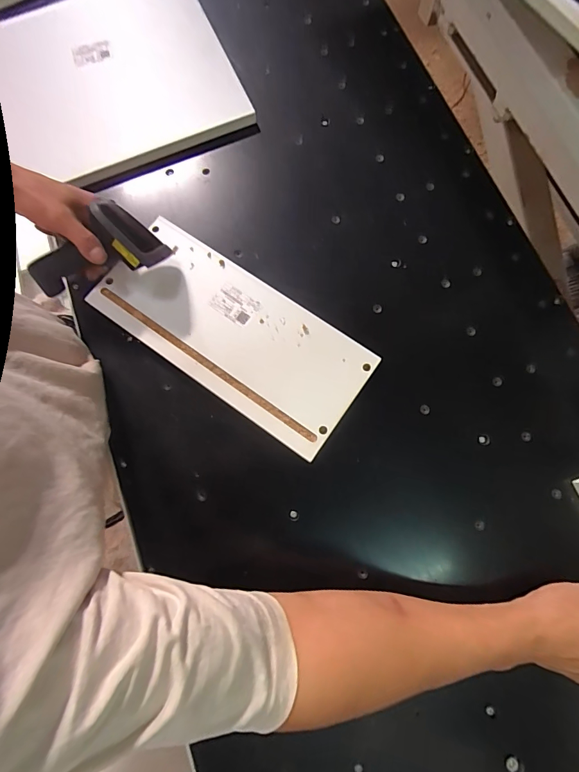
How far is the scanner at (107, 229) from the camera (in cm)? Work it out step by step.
Edge pixels: (49, 297), (132, 215)
Actual size: about 13.9 cm
Size in pixels = sqrt((132 - 49)^2 + (297 - 215)^2) = 117 px
Focal length: about 400 px
Depth = focal length * actual size / size in pixels = 400 * 13.9 / 117 = 47.5 cm
